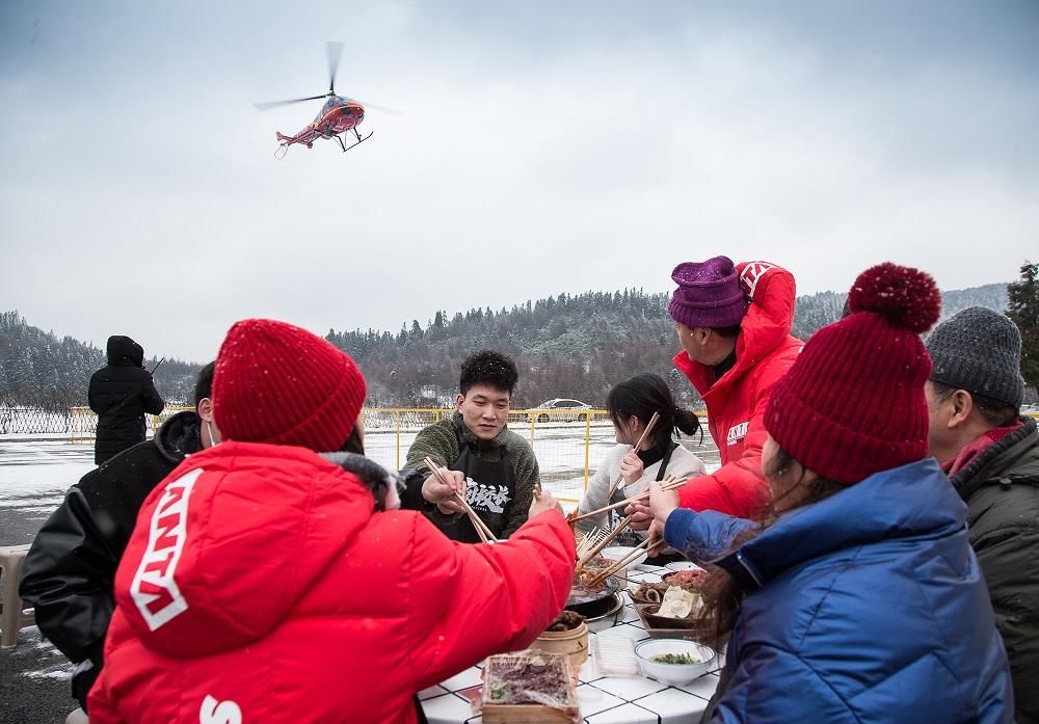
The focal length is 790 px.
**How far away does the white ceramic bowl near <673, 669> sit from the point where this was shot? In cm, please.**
The depth is 145.2cm.

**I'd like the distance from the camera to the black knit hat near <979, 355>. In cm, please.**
Estimated at 156.6cm.

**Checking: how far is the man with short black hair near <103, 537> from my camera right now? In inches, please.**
64.5in from the camera.

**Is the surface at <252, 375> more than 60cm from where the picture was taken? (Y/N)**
Y

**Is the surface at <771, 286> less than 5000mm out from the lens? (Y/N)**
Y

